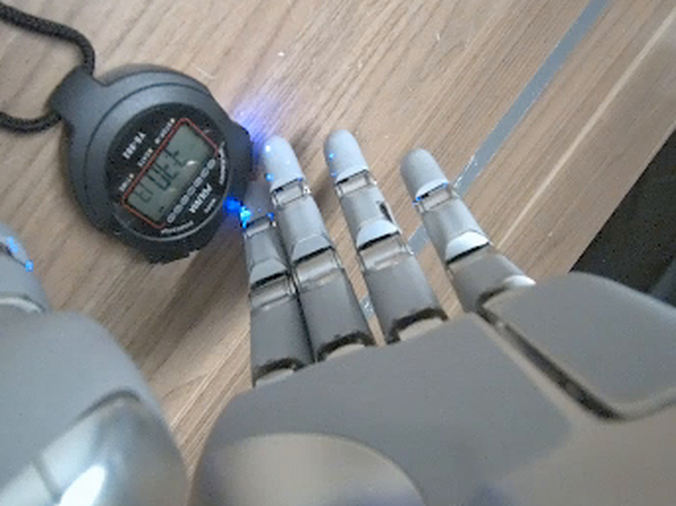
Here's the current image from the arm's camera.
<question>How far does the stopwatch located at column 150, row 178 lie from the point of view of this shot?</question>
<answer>5.6 inches</answer>
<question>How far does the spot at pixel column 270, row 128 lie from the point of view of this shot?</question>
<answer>7.2 inches</answer>
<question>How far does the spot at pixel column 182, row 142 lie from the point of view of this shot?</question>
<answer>5.6 inches</answer>
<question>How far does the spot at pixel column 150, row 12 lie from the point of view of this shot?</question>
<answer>5.3 inches</answer>
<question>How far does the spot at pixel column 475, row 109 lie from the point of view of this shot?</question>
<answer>10.6 inches</answer>
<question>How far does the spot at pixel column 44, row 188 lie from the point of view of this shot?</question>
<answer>5.3 inches</answer>
